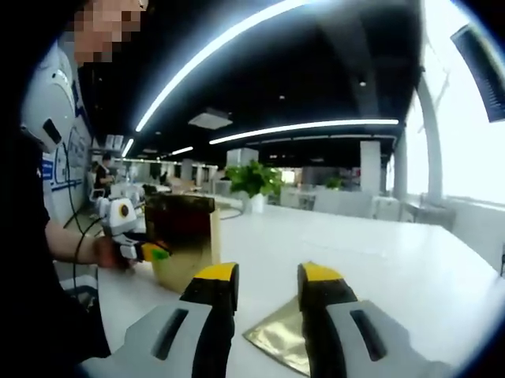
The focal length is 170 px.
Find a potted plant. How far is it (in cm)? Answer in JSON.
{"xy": [255, 179], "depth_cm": 97.0}
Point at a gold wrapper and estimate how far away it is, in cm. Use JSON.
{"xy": [279, 323], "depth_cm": 18.1}
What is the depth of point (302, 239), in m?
0.573
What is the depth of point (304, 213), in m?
1.109
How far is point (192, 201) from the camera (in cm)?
21.0
